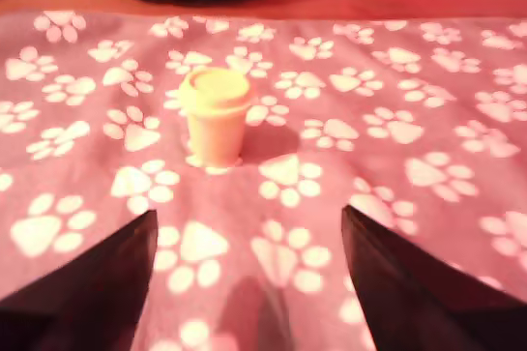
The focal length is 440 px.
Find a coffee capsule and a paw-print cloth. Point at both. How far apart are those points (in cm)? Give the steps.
Coffee capsule: at (214, 116), depth ≈ 19.2 cm
Paw-print cloth: at (459, 82), depth ≈ 28.6 cm
Offset across the image ≈ 15.9 cm
Depth offset = 28.6 − 19.2 = 9.4 cm
Distance = √(offset across the image² + depth offset²) = √(15.9² + 9.4²) = 18.5 cm
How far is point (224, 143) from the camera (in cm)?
20.7
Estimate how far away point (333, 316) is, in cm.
15.5
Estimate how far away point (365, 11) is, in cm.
38.1
